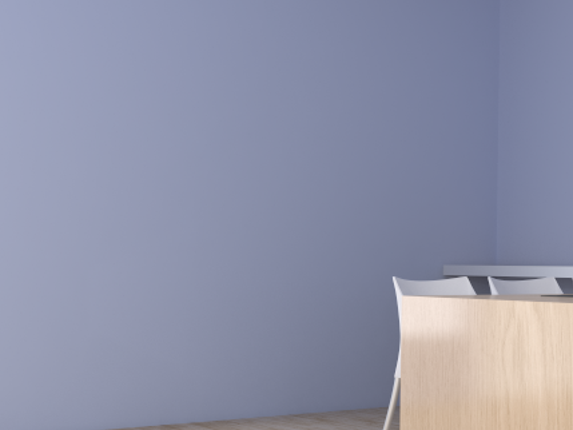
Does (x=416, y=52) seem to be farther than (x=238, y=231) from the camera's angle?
Yes

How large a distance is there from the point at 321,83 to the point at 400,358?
2.21m

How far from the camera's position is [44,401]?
223 inches

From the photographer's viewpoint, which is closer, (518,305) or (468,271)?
(518,305)

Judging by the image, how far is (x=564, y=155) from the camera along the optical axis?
7132 mm

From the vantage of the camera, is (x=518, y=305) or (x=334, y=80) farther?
(x=334, y=80)

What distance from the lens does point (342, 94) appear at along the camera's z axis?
6817 mm

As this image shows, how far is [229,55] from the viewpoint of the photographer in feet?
20.9

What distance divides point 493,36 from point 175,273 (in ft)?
9.02

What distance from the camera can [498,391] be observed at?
4.32 meters

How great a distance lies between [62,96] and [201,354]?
152cm

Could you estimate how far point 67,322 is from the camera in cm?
574

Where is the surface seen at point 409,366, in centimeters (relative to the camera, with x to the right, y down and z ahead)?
(49, 60, 471)

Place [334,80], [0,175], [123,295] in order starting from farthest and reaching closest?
[334,80] → [123,295] → [0,175]

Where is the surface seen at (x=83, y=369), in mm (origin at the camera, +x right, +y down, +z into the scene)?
(-1003, 762, 5786)

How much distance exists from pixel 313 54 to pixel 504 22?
152 centimetres

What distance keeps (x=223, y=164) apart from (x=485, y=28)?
217cm

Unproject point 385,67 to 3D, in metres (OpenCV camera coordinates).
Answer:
(0.58, -0.86, 7.01)

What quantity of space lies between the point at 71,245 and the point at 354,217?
71.2 inches

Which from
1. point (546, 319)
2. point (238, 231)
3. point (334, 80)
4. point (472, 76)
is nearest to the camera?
point (546, 319)

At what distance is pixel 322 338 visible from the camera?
6687 millimetres

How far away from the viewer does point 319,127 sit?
6.71 m

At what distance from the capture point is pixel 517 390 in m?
4.25
